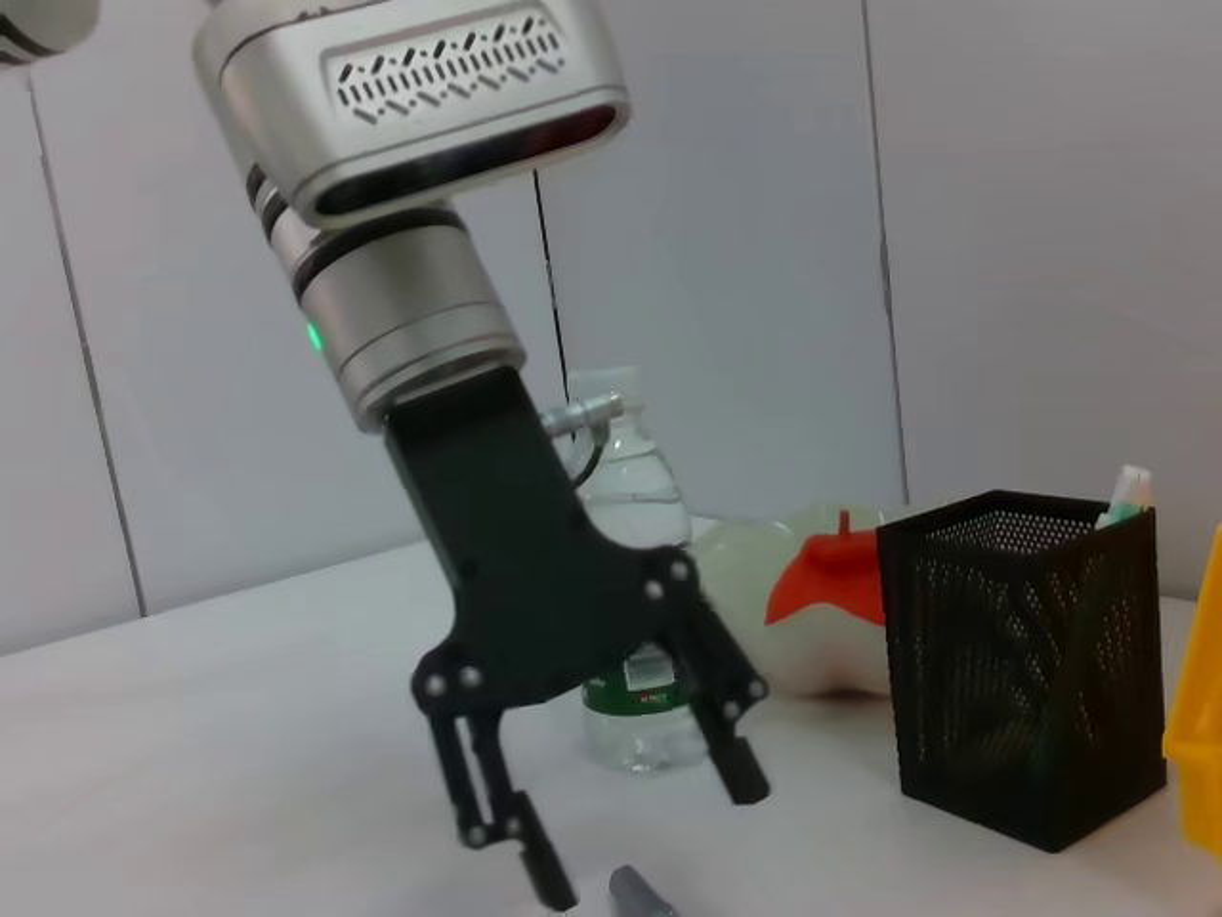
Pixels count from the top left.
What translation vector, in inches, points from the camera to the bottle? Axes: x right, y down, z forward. [0.3, 4.6, 19.7]
